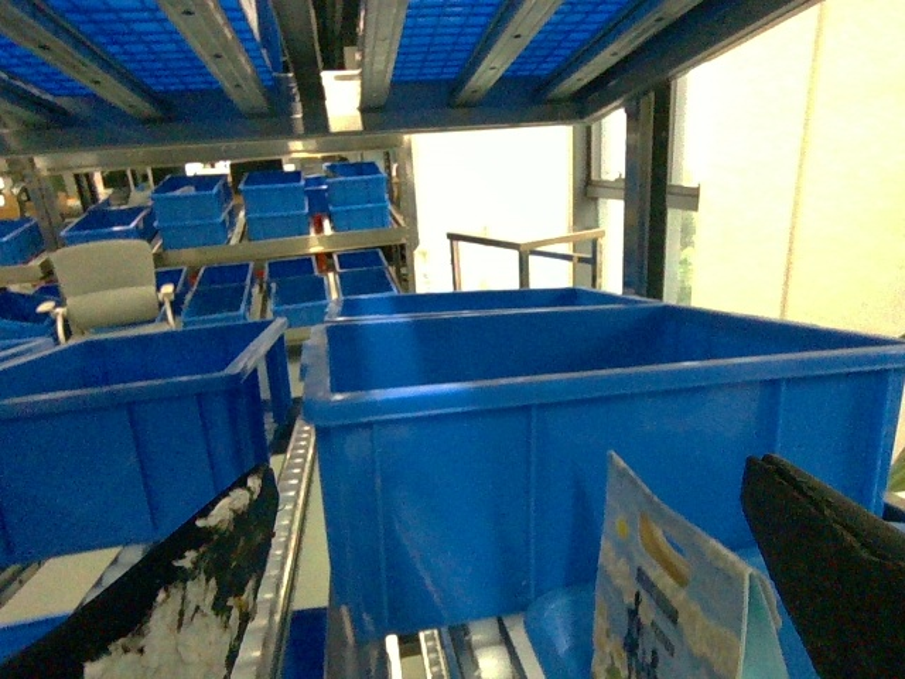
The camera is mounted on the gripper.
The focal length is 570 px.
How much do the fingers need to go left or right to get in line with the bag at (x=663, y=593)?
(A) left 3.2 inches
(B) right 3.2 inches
B
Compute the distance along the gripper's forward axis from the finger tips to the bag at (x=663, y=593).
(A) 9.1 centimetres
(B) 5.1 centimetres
A
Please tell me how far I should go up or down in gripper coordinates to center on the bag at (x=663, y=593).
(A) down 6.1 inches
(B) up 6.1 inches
A
